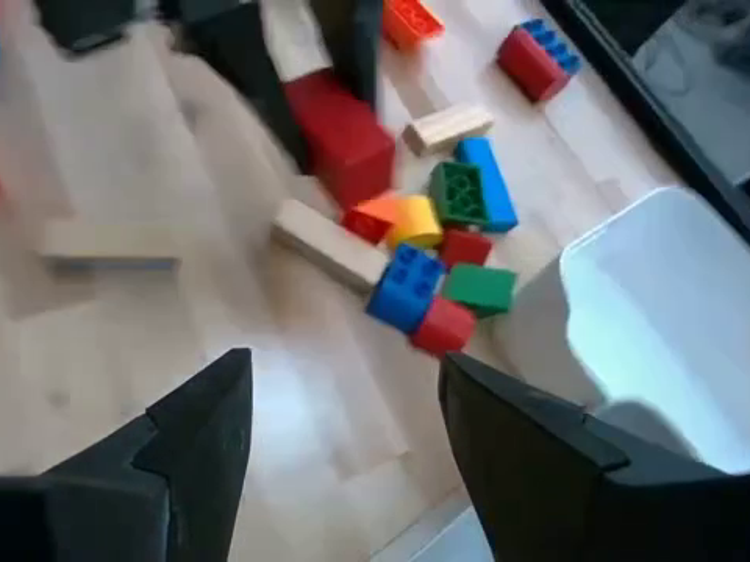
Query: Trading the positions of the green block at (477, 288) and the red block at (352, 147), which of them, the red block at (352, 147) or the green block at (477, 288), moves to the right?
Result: the red block
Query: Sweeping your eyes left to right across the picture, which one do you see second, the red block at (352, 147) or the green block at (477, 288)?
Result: the green block
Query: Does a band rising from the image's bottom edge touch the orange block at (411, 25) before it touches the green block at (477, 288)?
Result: no
